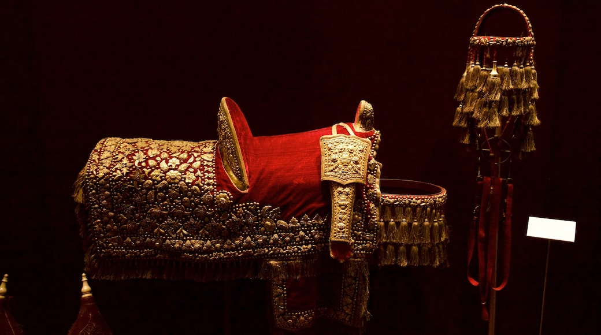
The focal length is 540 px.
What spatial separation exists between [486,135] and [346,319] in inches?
36.2

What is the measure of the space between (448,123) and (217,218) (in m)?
1.24

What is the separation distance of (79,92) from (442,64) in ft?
5.61

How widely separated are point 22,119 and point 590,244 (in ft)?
8.98

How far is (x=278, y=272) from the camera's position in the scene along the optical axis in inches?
76.9

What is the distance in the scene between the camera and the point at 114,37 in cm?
248

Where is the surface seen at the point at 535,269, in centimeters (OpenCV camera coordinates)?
(116, 50, 264)

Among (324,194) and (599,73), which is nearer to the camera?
(324,194)

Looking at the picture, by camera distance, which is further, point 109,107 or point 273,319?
point 109,107

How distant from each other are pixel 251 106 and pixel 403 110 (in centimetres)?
73

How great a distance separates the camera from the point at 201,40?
2.51m

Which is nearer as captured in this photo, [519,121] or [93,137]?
[519,121]

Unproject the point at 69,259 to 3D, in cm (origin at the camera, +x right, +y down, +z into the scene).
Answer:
(-114, 45, 264)

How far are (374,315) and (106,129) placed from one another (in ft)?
5.29

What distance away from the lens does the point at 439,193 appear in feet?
6.88

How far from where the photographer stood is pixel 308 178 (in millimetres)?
1938

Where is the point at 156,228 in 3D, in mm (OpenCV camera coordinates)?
(-523, 222, 1950)

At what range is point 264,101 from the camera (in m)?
2.58

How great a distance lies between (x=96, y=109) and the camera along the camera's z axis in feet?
8.31

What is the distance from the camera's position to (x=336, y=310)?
6.68 feet

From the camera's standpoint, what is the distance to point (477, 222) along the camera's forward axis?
251 cm
